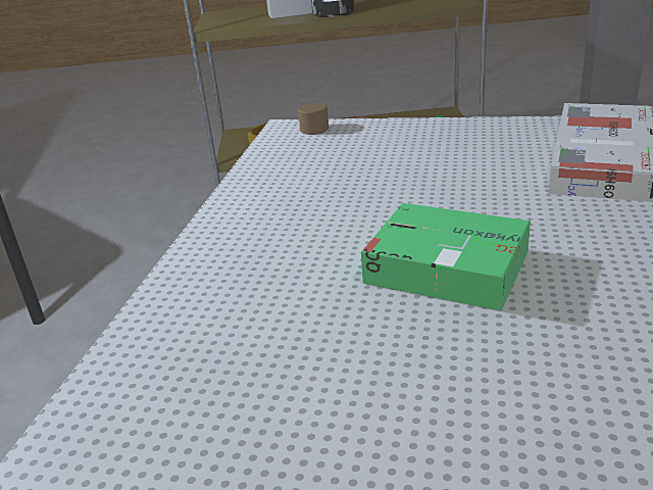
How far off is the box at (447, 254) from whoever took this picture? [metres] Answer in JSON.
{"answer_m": 0.41}

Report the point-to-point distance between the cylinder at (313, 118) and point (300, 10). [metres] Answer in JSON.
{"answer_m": 0.82}

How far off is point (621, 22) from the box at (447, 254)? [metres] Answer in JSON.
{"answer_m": 1.55}

